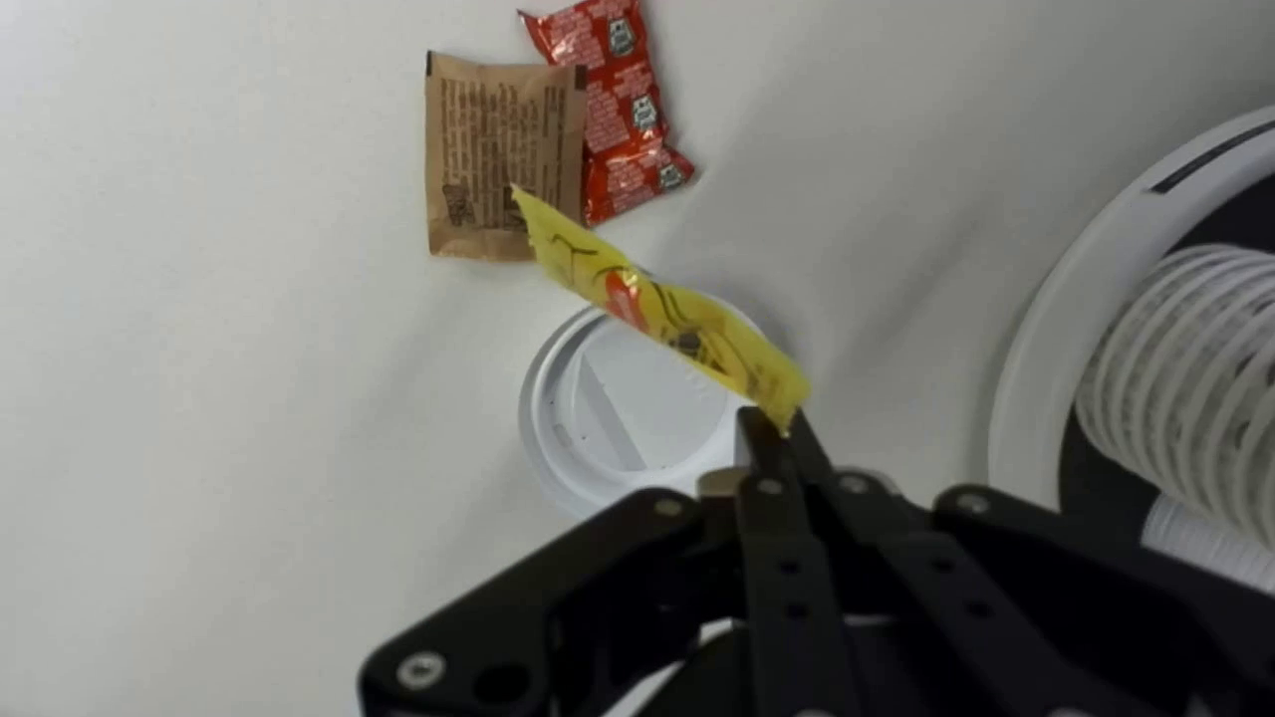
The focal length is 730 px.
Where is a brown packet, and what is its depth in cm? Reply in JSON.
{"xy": [502, 108], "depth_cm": 22.1}
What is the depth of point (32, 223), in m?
0.222
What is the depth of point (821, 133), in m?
0.248
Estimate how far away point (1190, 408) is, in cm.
23.2
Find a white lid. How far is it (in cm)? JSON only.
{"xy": [626, 416], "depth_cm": 26.8}
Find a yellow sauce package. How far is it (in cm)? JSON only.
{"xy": [674, 315], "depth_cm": 16.2}
